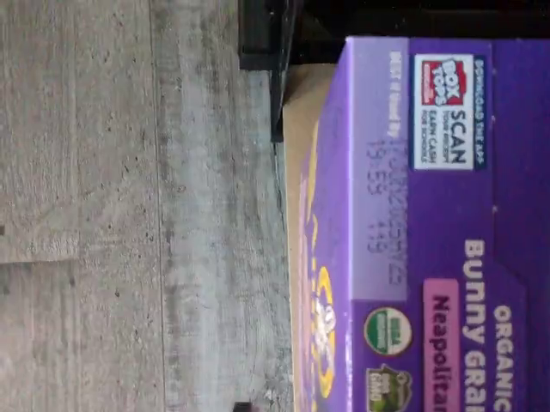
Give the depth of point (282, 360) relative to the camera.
376 mm
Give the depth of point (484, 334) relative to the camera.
108 mm
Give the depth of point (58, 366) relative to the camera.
365 mm
